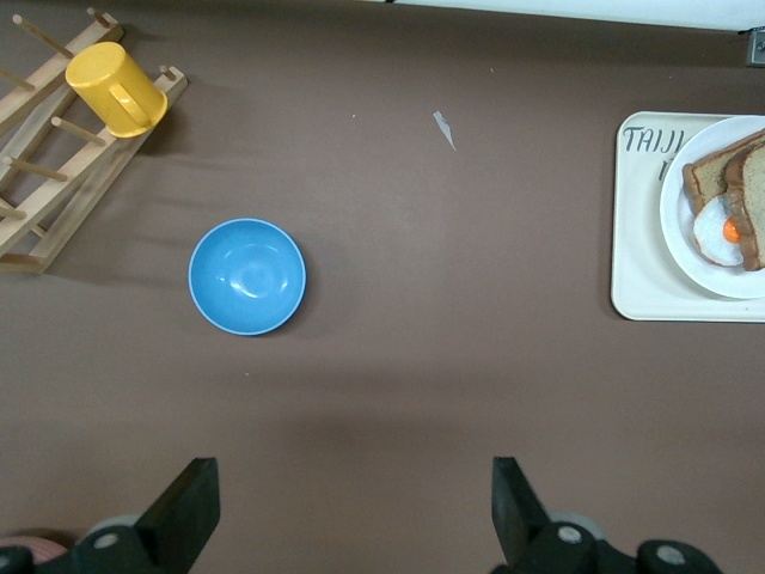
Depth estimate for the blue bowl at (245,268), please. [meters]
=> 0.568 meters
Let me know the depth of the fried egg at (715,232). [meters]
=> 0.564 meters
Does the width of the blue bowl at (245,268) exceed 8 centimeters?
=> Yes
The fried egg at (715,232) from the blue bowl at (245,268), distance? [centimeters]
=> 57.9 centimeters
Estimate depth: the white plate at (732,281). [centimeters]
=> 59.3 centimeters
